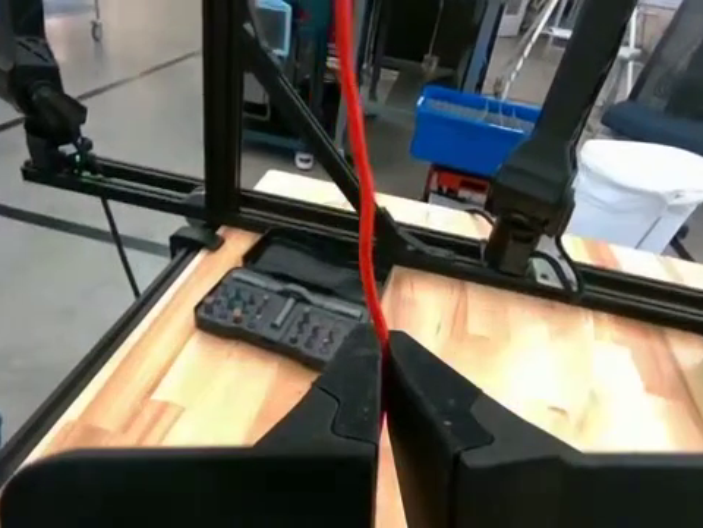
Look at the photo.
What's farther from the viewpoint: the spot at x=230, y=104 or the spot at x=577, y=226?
the spot at x=577, y=226

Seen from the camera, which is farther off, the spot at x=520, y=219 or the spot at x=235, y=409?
the spot at x=520, y=219

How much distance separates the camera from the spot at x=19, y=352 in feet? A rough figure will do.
4 ft

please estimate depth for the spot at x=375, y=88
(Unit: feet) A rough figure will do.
9 ft

